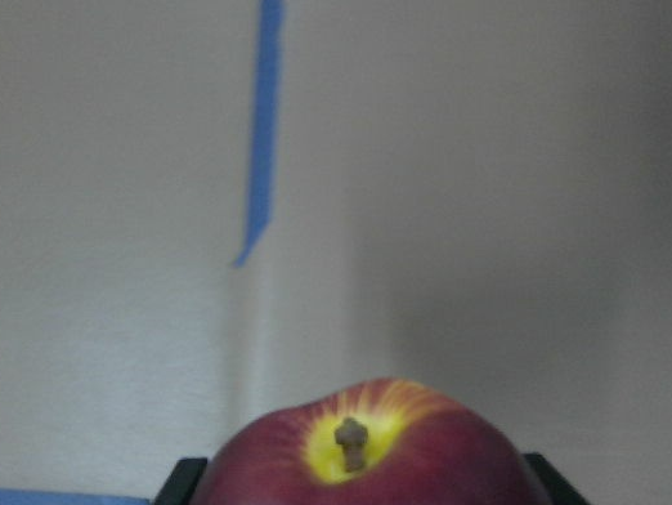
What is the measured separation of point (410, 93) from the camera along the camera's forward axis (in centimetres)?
23.1

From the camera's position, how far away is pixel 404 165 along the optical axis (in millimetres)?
231

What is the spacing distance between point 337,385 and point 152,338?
7.6 cm

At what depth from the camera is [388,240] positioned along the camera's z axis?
23.2 centimetres

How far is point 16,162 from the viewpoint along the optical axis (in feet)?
0.78

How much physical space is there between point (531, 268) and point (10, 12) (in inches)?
9.04

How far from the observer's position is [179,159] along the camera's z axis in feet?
0.77

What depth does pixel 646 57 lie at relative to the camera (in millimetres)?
227

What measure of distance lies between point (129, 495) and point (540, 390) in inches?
6.62

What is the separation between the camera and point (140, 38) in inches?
9.24

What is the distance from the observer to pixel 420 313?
0.762 feet

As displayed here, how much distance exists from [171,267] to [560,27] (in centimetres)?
17.4

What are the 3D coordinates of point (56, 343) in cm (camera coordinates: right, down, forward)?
(-11.4, 3.7, 23.9)

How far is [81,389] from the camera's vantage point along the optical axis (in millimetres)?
239

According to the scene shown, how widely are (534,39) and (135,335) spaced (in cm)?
19.2

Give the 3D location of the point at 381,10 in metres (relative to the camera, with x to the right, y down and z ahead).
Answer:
(0.017, -0.092, 0.230)

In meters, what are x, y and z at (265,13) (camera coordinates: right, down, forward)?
(-0.027, -0.093, 0.232)

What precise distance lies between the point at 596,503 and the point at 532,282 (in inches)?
3.45
